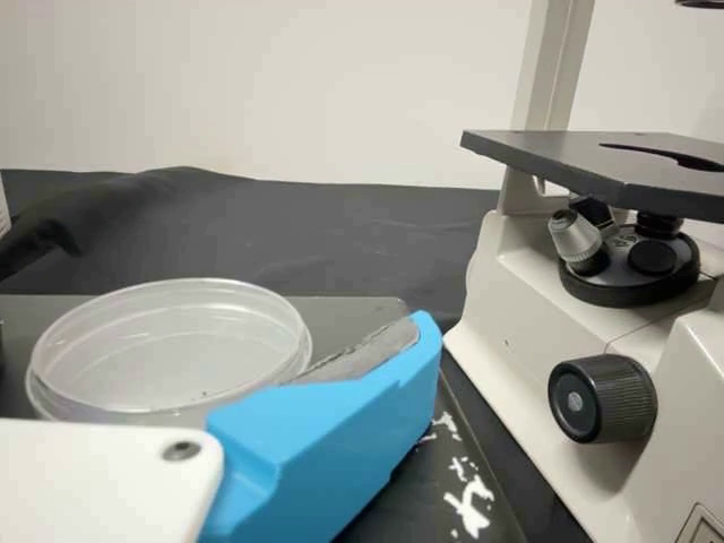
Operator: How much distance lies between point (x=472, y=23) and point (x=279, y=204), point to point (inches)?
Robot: 20.5 in
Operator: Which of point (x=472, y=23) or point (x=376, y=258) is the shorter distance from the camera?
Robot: point (x=376, y=258)
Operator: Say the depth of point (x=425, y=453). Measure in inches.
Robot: 6.0 in
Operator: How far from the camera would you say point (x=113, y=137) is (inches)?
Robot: 42.6 in
